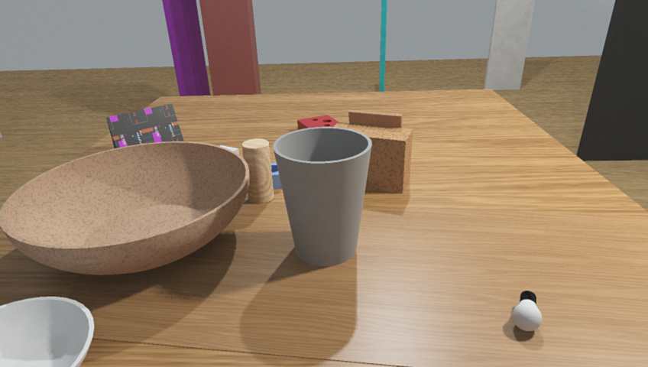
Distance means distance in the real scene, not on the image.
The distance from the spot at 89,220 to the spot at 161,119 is 0.24 m.
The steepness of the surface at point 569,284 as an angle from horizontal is 0 degrees.
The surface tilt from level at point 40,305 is 63 degrees.
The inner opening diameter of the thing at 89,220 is 0.22 m.
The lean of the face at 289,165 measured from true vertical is 7 degrees.
